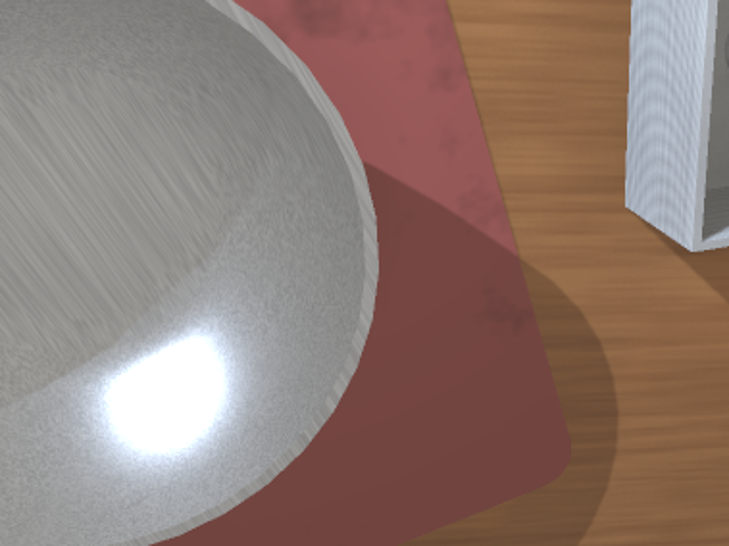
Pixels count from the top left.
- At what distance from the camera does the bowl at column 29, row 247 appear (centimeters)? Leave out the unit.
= 23
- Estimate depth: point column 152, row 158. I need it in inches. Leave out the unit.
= 9
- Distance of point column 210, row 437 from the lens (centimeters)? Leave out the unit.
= 23
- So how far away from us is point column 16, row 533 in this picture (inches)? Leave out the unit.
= 8
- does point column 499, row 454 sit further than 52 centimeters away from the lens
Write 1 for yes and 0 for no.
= 0
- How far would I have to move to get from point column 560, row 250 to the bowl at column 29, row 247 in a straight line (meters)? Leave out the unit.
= 0.15
